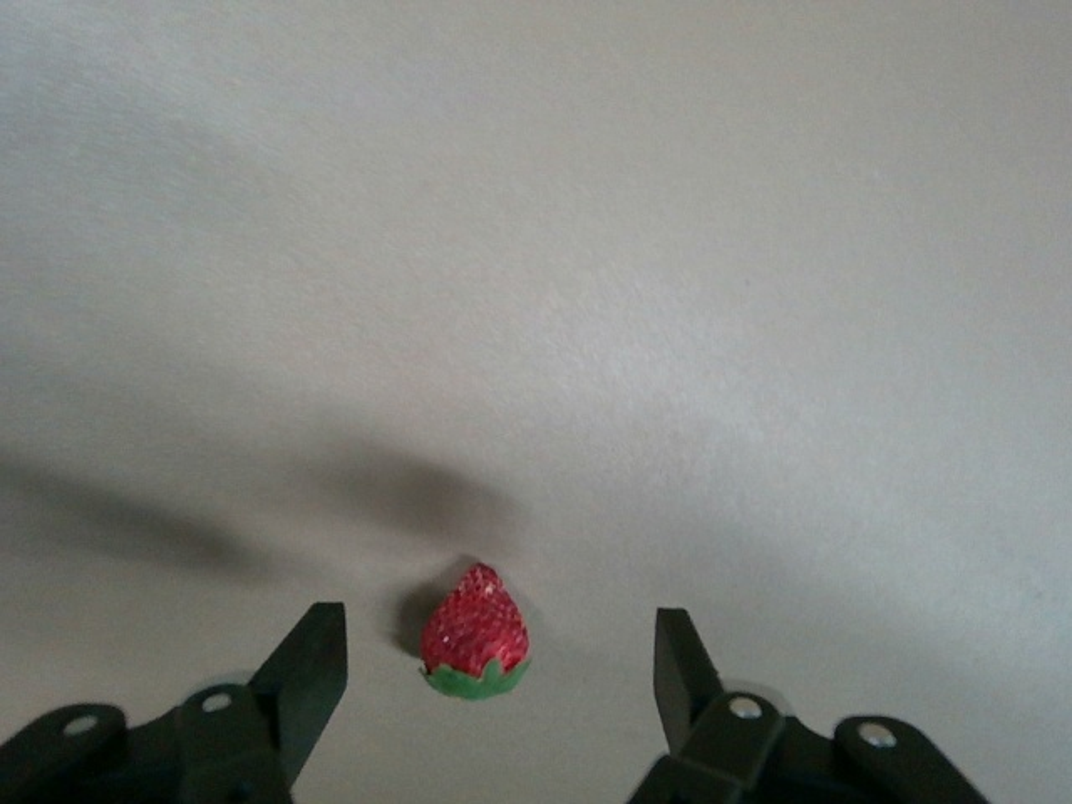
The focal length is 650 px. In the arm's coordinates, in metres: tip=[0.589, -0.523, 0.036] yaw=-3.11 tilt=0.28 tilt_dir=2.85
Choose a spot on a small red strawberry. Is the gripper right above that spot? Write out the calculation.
Small red strawberry: pixel (474, 637)
Going straight down, the gripper lands at: (485, 616)
Error right in the picture ≈ -0.004 m
Error up in the picture ≈ -0.004 m
Picture right, in the arm's axes = (cos(yaw), sin(yaw)) = (cos(-3.11), sin(-3.11)) = (-1.000, -0.032)
Picture up, in the arm's axes = (-sin(yaw), cos(yaw)) = (0.032, -1.000)
Move = error right · picture right + error up · picture up = -0.004 · (-1.000, -0.032) + (-0.004) · (0.032, -1.000) = (0.004, 0.004) m
Goal = tip + move = (0.589, -0.523) + (0.004, 0.004) = (0.593, -0.519) m
Length of the move = √(0.004² + 0.004²) = 0.006 m
Lined up (within 0.02 m)? 0.006 < 0.02, so yes
